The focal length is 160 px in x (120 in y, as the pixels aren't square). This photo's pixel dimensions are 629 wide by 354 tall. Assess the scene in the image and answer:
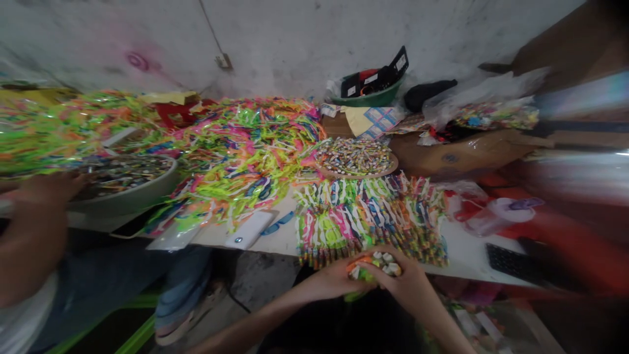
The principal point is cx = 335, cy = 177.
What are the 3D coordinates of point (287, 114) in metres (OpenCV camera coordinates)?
(-0.274, -0.474, 0.881)

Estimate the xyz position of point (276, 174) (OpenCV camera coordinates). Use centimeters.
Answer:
(-26.2, -1.7, 68.9)

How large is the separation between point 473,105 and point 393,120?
0.958 feet

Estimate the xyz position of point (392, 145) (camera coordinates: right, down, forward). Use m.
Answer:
(0.303, -0.220, 0.817)

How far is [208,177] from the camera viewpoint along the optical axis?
67.7cm

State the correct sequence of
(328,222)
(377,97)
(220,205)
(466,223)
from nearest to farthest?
(328,222)
(466,223)
(220,205)
(377,97)

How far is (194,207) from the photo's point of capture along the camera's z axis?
1.815 ft

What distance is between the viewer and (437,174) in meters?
0.629

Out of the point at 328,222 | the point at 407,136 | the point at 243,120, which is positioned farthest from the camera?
the point at 243,120

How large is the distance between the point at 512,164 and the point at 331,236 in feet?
3.177

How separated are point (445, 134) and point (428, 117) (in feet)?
0.378

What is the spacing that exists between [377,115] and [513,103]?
44.0 cm

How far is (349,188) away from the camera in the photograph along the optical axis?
23.47 inches

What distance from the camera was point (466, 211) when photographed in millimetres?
591

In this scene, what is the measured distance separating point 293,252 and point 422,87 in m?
0.982

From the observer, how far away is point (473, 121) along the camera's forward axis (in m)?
0.508

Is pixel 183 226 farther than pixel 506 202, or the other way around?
pixel 183 226

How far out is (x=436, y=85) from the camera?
659mm

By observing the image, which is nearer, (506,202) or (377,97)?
(506,202)

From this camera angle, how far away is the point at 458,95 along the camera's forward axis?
0.530 m

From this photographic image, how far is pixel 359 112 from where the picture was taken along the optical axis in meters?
0.717

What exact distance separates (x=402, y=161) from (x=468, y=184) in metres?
0.346

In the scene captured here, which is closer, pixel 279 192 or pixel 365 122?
pixel 279 192
